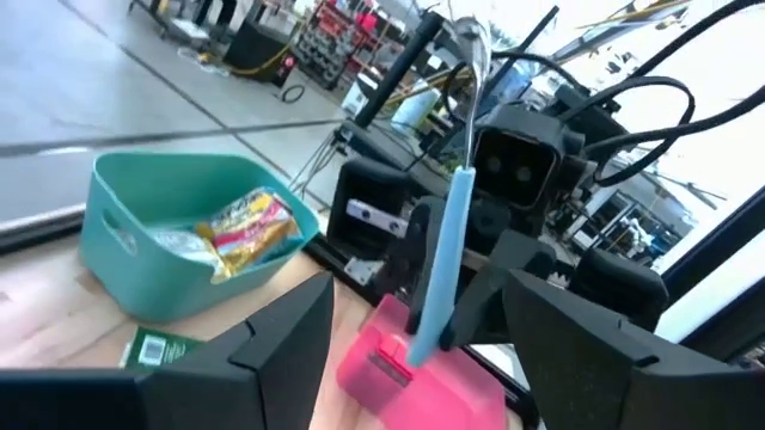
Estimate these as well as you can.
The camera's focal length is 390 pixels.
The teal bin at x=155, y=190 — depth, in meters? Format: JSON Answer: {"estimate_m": 0.499}
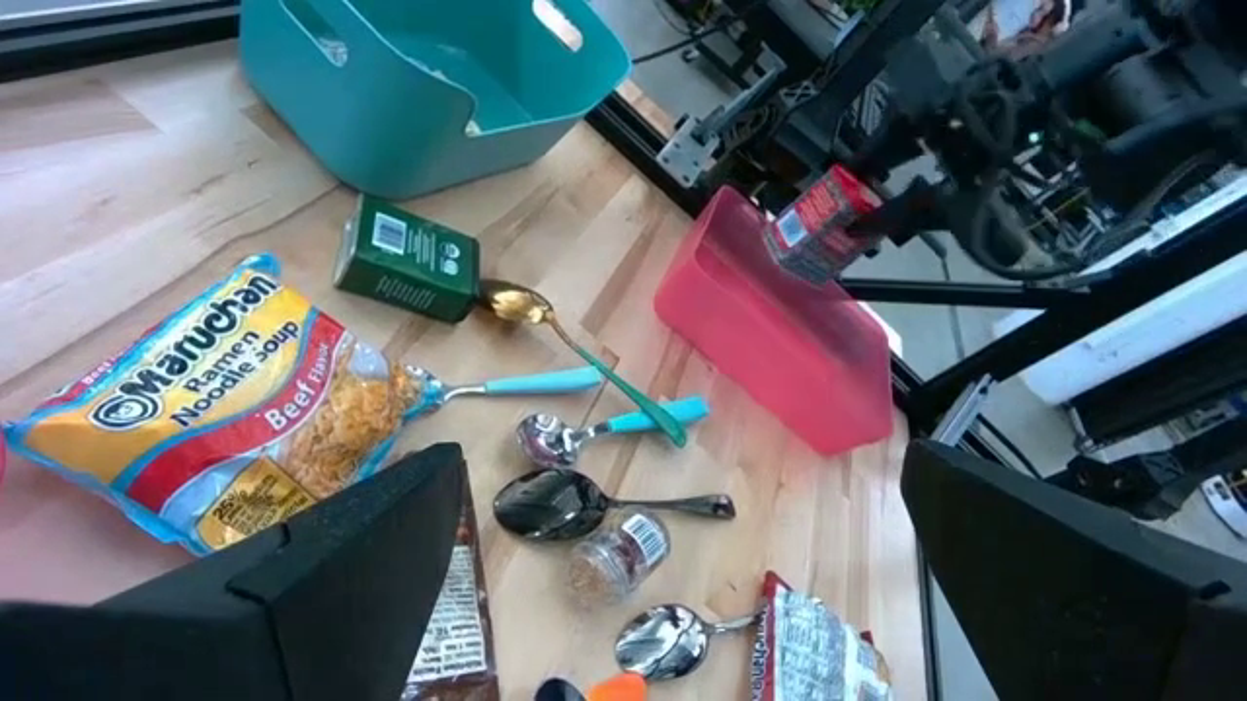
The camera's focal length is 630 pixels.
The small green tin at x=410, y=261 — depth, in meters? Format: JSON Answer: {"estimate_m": 0.384}
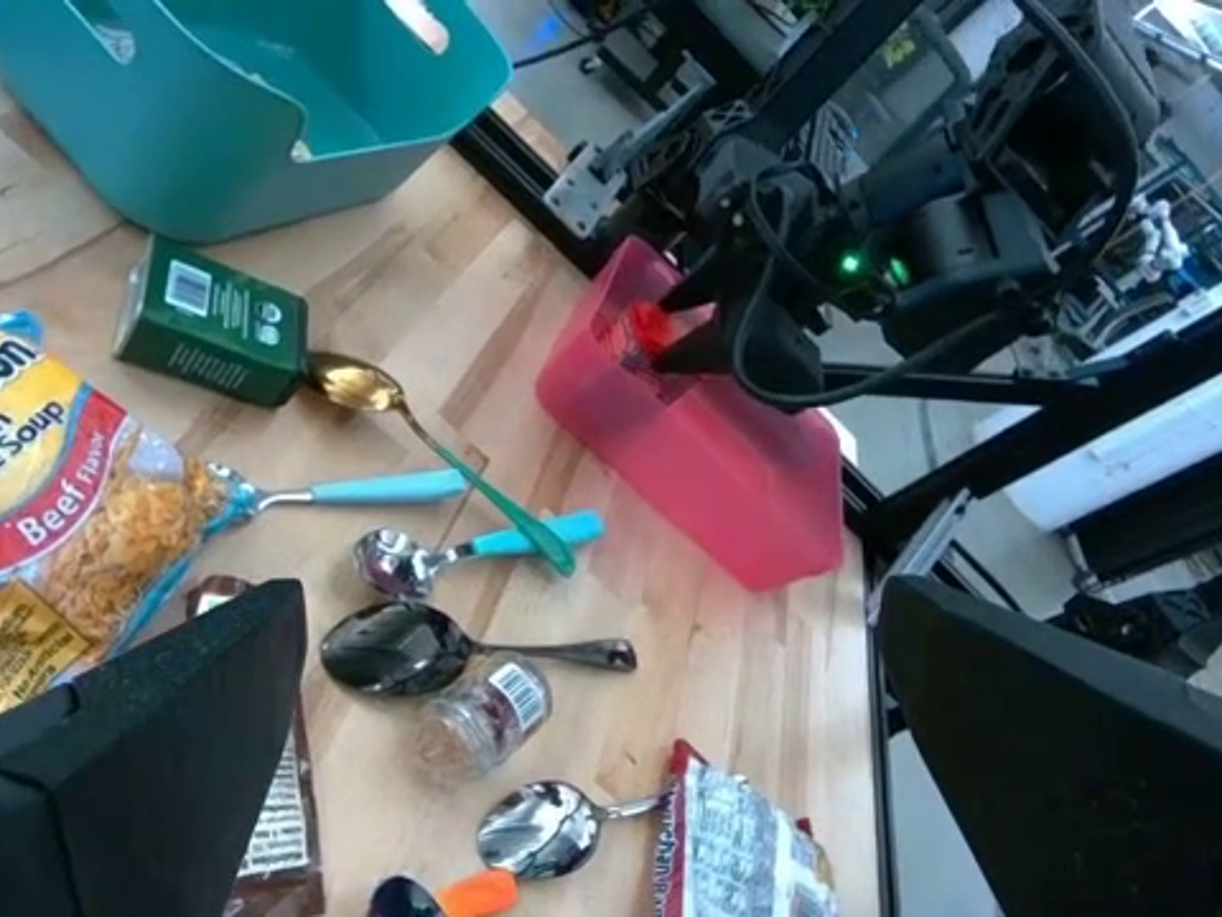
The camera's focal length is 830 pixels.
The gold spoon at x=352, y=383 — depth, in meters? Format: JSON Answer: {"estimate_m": 0.438}
